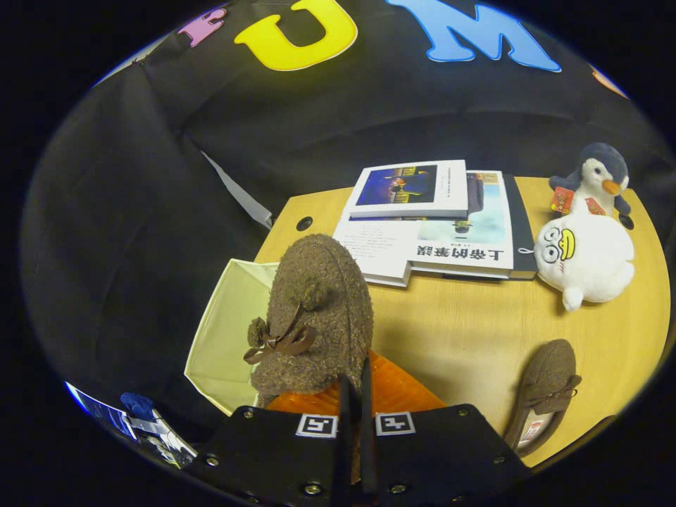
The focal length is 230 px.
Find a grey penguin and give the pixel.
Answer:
(596, 179)

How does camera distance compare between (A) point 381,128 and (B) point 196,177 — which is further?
(B) point 196,177

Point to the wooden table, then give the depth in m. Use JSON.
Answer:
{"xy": [462, 331], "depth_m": 0.300}

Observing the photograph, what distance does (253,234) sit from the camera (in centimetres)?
105.0

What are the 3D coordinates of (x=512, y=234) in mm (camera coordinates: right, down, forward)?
(287, -41, 305)

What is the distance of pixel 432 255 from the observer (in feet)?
1.08

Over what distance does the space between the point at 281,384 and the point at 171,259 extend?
88.0cm

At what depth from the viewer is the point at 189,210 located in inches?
30.44

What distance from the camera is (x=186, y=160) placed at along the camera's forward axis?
0.72 m

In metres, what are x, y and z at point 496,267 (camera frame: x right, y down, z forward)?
(0.219, 0.021, 0.268)

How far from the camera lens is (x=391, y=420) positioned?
0.192 feet

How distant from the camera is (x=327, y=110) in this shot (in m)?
0.50

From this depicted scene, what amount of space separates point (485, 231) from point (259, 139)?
0.71m

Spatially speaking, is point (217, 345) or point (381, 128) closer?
point (217, 345)

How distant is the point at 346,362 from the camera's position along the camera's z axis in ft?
0.35

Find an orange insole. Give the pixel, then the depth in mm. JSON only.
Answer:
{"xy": [391, 394], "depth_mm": 83}

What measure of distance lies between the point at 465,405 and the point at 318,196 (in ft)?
2.40

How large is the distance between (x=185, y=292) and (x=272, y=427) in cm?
93.6

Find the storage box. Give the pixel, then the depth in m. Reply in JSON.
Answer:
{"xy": [222, 331], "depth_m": 0.364}

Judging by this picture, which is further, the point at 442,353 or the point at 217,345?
the point at 217,345

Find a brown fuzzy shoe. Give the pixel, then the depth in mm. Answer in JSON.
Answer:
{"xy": [314, 310], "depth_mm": 129}

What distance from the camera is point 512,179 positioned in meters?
0.37
